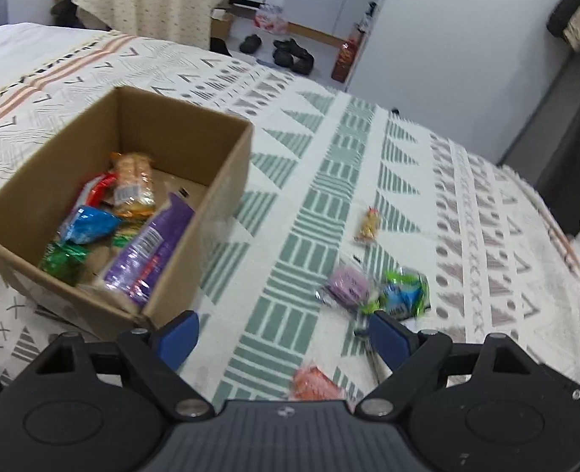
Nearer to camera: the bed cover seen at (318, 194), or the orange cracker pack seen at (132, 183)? The orange cracker pack.
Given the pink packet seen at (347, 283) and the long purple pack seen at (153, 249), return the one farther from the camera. The pink packet.
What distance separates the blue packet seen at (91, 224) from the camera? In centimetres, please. 22.2 centimetres.
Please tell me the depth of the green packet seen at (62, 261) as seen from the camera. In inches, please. 7.5 inches.
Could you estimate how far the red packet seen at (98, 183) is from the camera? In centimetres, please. 24.9 centimetres.
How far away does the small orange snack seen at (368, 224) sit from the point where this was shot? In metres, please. 0.338 metres.
